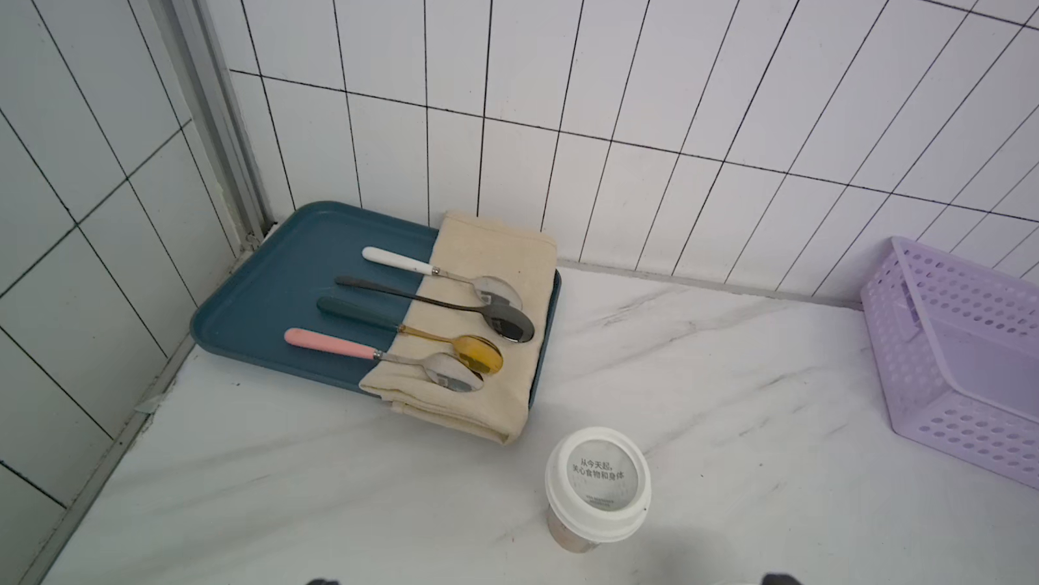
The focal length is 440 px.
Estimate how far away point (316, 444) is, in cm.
34.3
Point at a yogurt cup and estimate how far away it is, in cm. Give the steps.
Position in the image: (596, 466)
Endpoints: (547, 491), (650, 487)
Size in the image = √((650 - 547)² + (491 - 487)²) = 103 px
Actual size ≈ 6.6 cm
Distance = focal length × actual size / size in the image = 440 × 6.6 / 103 = 28.2 cm
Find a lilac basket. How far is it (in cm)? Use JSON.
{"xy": [1008, 366], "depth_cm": 57.1}
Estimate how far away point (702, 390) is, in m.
0.45
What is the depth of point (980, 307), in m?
0.57
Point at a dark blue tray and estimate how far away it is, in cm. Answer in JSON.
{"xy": [263, 301], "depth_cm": 41.9}
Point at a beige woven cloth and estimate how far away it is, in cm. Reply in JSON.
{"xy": [479, 247], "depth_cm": 48.6}
